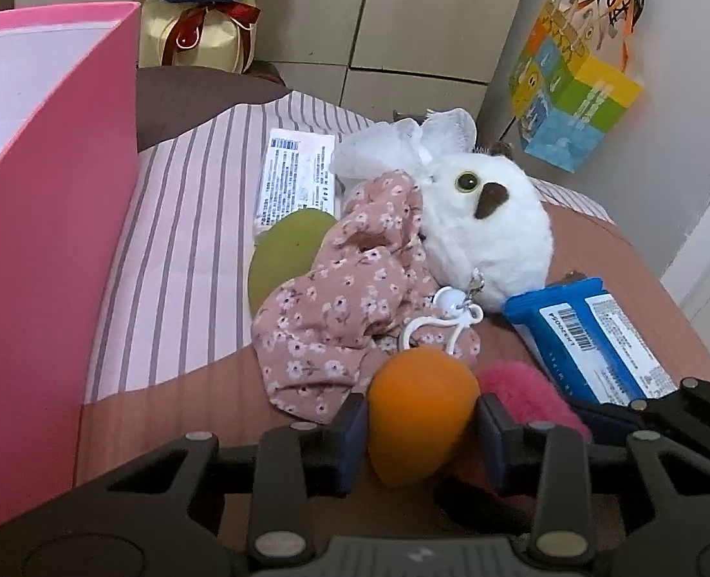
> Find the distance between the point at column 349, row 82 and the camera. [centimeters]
95.9 centimeters
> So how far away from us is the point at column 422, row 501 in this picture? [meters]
0.168 meters
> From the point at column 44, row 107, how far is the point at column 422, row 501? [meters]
0.186 meters
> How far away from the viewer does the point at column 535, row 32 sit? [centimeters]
73.1 centimeters
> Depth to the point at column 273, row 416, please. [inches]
7.2 inches
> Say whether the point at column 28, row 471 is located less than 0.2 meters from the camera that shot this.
Yes
